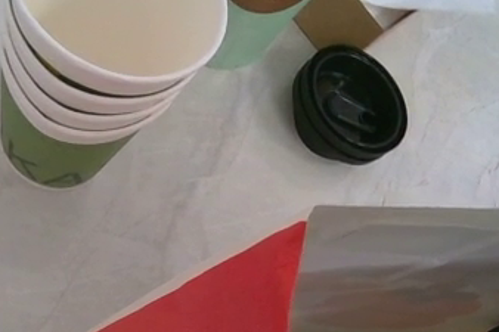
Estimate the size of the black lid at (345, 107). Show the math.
Actual size: about 8.7 cm
Endpoints: (304, 66), (389, 150)
Apparent size = sqrt((389 - 304)^2 + (150 - 66)^2) = 120 px
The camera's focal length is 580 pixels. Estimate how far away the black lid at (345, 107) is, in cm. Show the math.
Depth = focal length * actual size / apparent size = 580 * 8.7 / 120 = 42.0 cm
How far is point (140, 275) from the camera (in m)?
0.36
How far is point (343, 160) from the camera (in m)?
0.43
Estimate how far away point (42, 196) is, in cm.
35.2
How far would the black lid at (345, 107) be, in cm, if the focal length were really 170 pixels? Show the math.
Depth = focal length * actual size / apparent size = 170 * 8.7 / 120 = 12.3 cm
